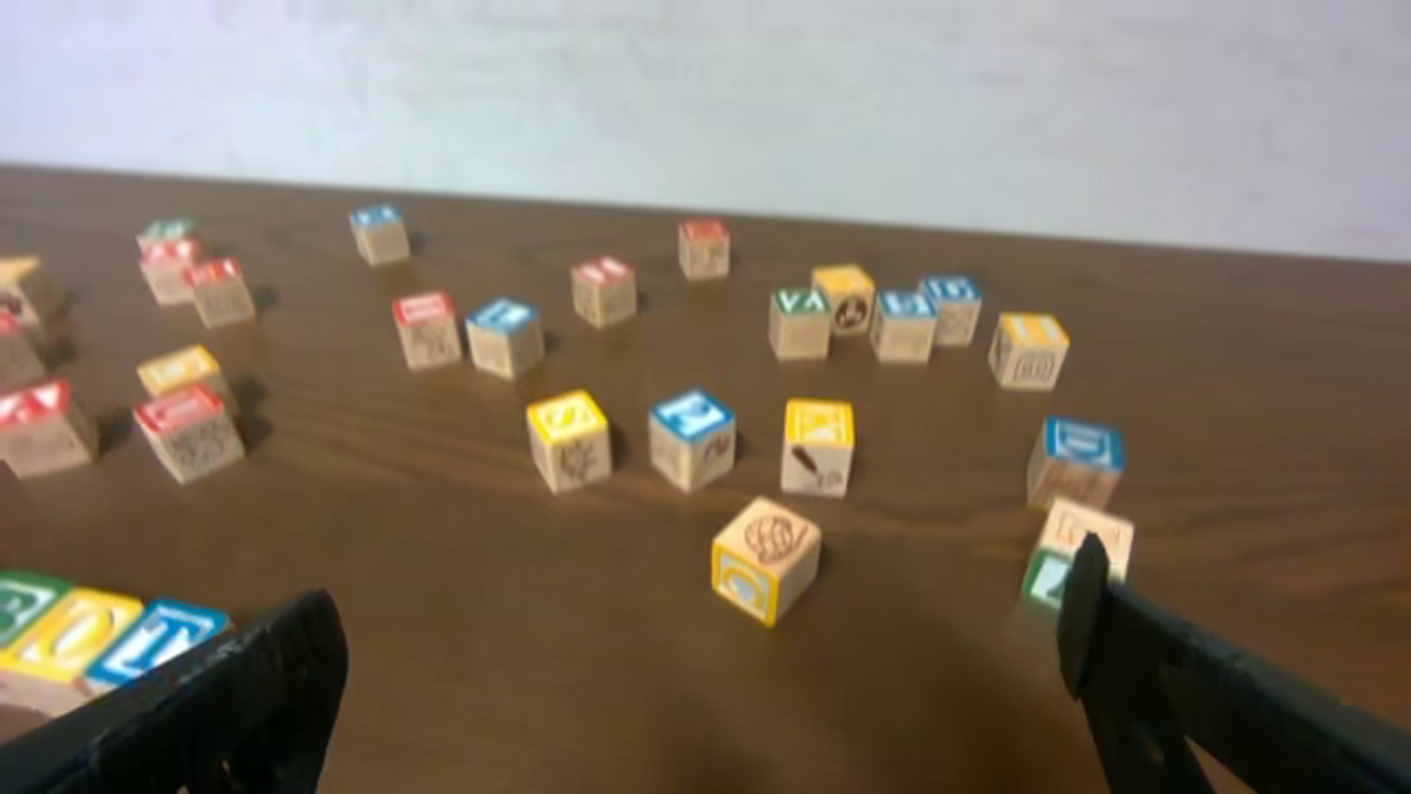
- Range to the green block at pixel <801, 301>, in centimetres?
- 41.3 cm
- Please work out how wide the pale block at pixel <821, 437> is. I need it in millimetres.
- 29 mm
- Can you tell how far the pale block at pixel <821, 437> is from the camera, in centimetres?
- 31.3 cm
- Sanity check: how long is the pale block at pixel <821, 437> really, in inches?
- 1.7 in
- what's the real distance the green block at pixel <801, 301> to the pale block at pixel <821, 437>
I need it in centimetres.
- 12.4 cm
